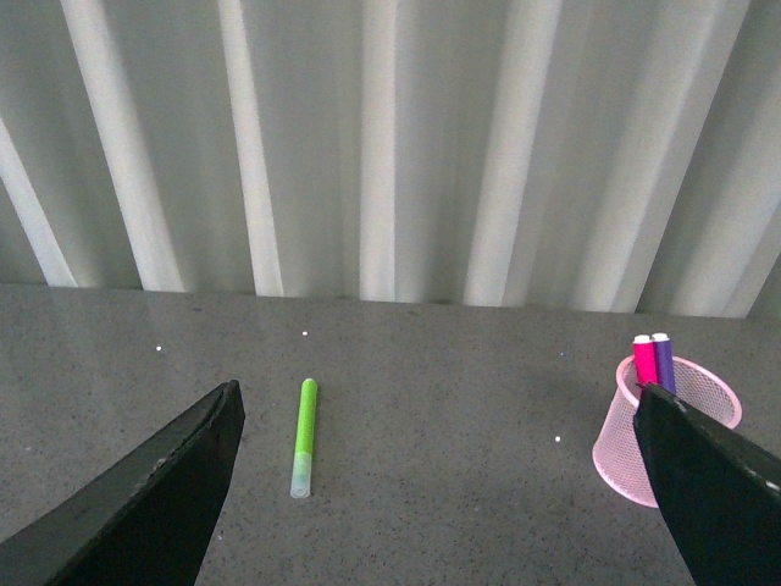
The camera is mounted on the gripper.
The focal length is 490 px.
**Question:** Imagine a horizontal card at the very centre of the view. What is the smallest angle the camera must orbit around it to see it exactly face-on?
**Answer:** around 60°

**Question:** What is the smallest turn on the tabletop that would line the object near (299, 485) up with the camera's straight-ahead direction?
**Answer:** around 6°

